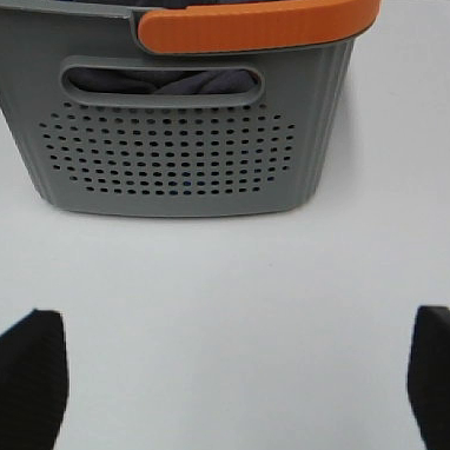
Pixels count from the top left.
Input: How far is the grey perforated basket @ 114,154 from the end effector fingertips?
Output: 29.7 cm in a straight line.
